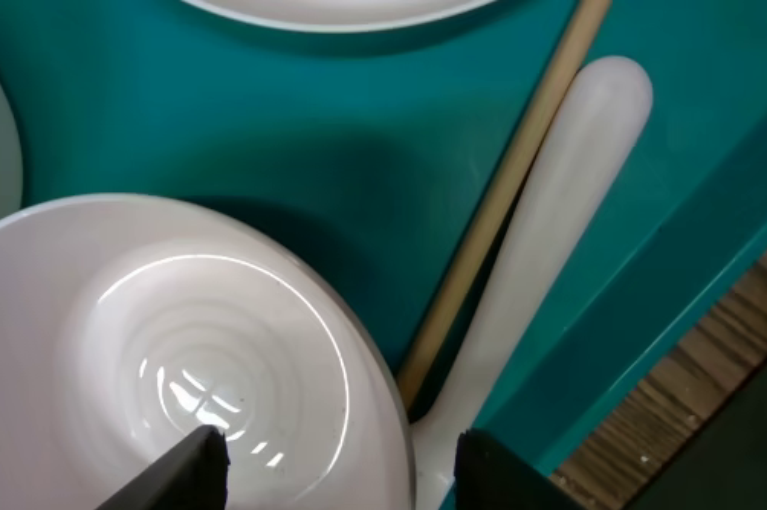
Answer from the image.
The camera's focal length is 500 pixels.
fingertips to the white plastic fork at (558,229), forward component along the tool axis only? -> 0.047 meters
Left of the end effector or right of it, where's the pale pink bowl at (130,380)? -> left
Operator check: the thin wooden stick at (494,205) left or right of TCP? -> right
Is my end effector aligned on the teal tray at (312,138) inside 0.036 meters? -> no
Along the gripper's pointing direction, would the teal tray at (312,138) lie beyond a 0.03 meters advance? -> yes
How far apart sideways are the gripper tips and the white plastic fork at (558,229), and in what direction? -> 0.055 meters right
